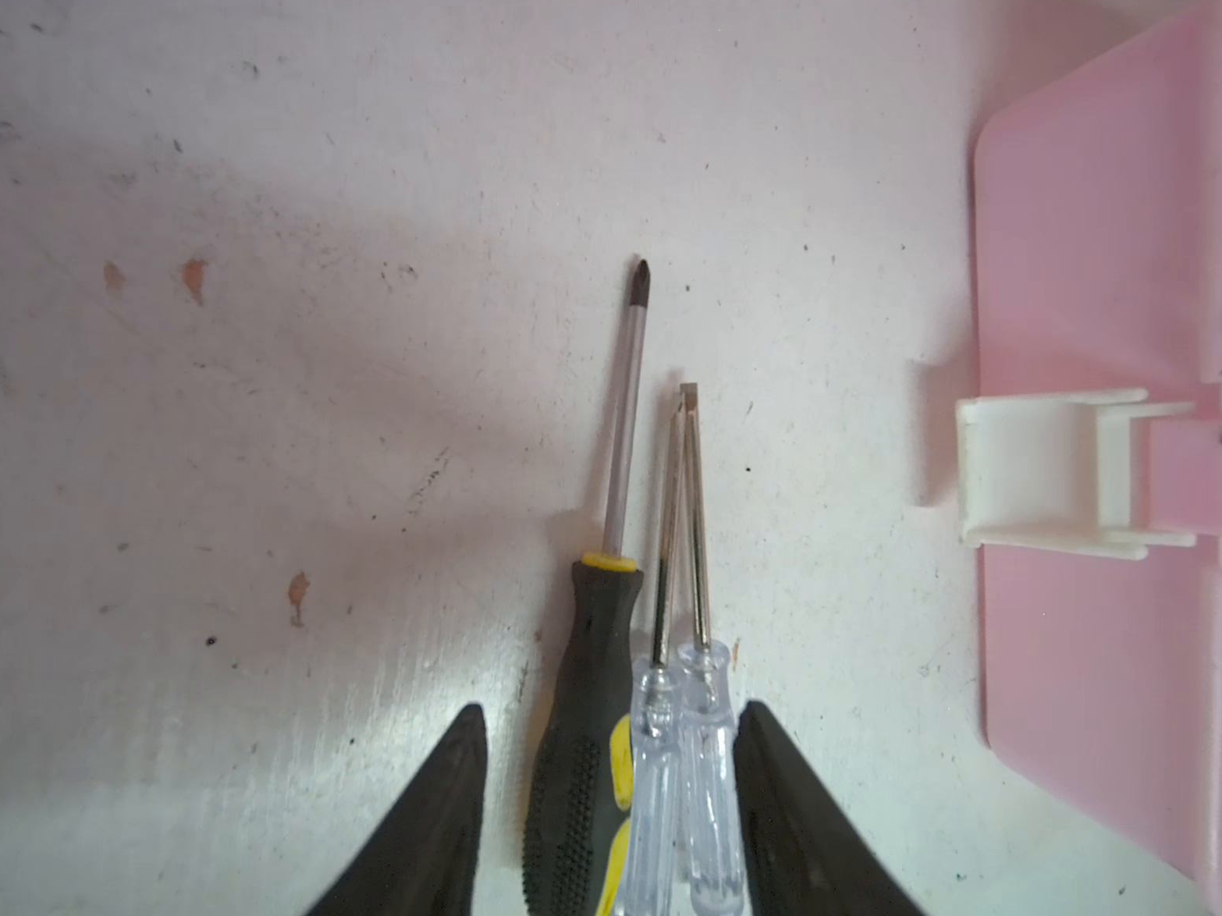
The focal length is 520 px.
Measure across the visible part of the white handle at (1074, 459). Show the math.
Physical size ≈ 4.8 cm
Edge pixels: (1074, 393), (1075, 554)
Size in pixels = √((1075 - 1074)² + (554 - 393)²) = 161 px
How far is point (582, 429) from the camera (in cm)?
14.0
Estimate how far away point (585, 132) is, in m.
0.14
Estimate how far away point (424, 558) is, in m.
0.12
